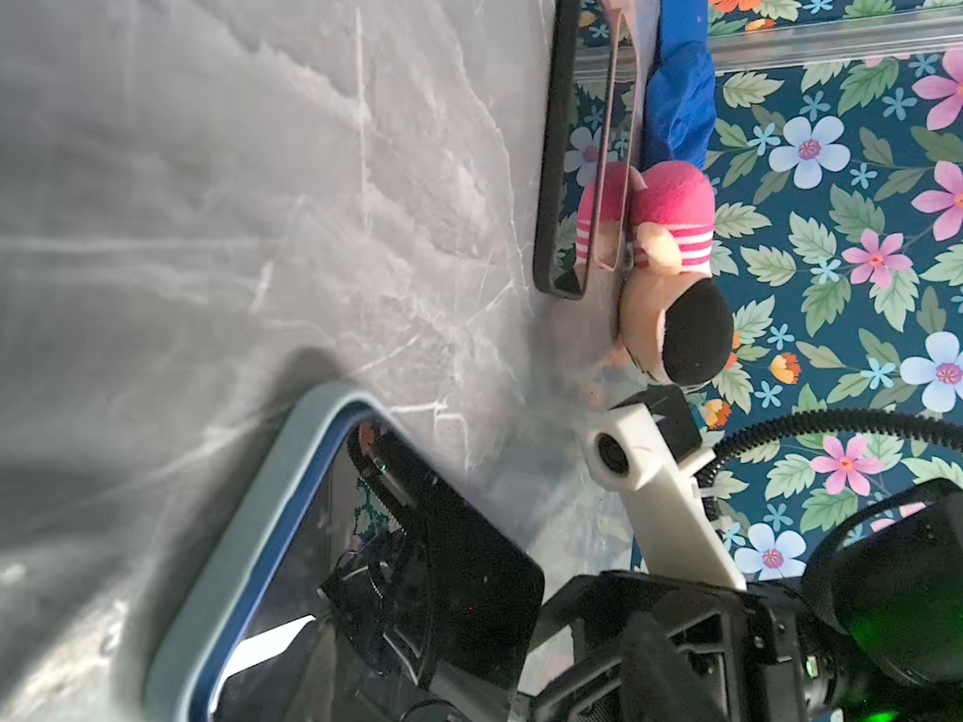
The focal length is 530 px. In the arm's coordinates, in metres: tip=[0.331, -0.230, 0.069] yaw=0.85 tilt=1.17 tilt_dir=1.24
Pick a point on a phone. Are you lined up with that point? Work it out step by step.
Phone: at (357, 558)
Where the gripper would land if lowered straight down: (276, 588)
Offset right in the picture ≈ 0.021 m
Offset up in the picture ≈ -0.003 m
Picture right, in the arm's axes = (cos(yaw), sin(yaw)) = (cos(0.85), sin(0.85)) = (0.660, 0.751)
Picture up, in the arm's axes = (-sin(yaw), cos(yaw)) = (-0.751, 0.660)
Move = offset right × picture right + offset up × picture up = 0.021 × (0.660, 0.751) + (-0.003) × (-0.751, 0.660) = (0.016, 0.014) m
Target = tip + move = (0.331, -0.230) + (0.016, 0.014) = (0.347, -0.216) m
Length of the move = √(0.016² + 0.014²) = 0.021 m
Lined up (within 0.02 m)? 0.021 ≥ 0.02, so no
